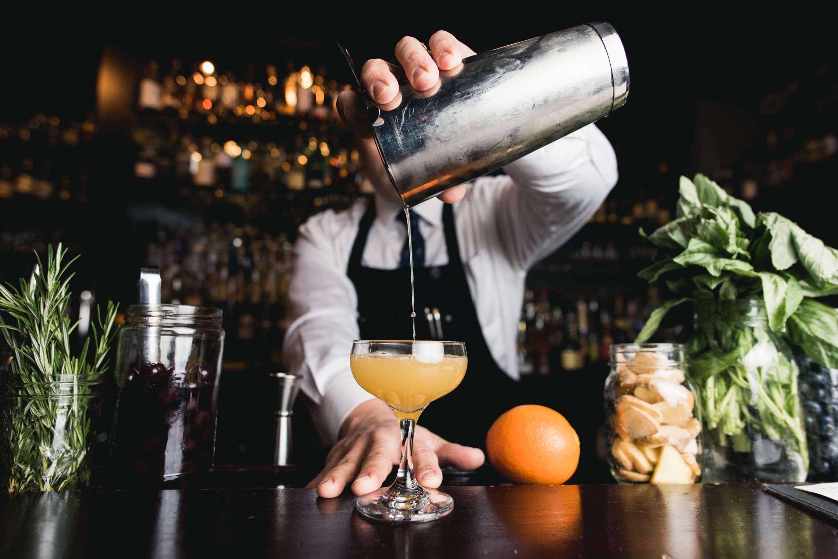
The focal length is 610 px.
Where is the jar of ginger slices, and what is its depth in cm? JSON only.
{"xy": [652, 416], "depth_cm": 50.7}
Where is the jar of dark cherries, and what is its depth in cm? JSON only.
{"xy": [166, 395], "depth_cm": 49.7}
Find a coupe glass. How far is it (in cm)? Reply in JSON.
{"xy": [408, 402], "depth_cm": 48.2}
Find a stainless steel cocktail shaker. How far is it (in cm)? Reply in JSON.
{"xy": [500, 107], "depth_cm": 47.6}
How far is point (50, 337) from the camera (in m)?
0.49
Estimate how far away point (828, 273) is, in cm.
51.2
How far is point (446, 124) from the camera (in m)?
0.47
